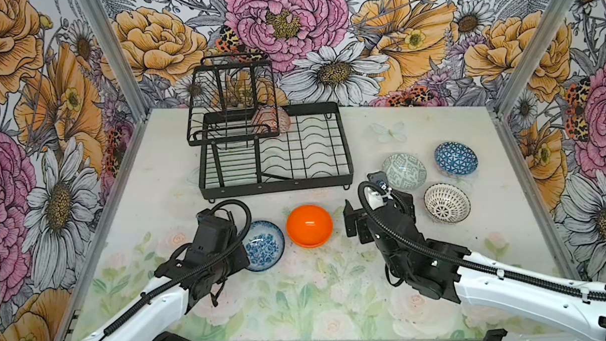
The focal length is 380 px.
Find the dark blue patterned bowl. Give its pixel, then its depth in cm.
(456, 159), 109.0 cm
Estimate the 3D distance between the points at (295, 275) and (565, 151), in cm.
76.5
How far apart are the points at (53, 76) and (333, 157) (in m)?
0.709
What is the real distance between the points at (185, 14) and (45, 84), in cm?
37.7
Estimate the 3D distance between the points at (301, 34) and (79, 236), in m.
0.777
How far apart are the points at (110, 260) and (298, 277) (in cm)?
45.8
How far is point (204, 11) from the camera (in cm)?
101.3
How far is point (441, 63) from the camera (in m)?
1.143
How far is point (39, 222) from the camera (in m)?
0.798
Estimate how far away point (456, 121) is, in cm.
123.3
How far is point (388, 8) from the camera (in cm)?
101.3
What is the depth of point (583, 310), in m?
0.447
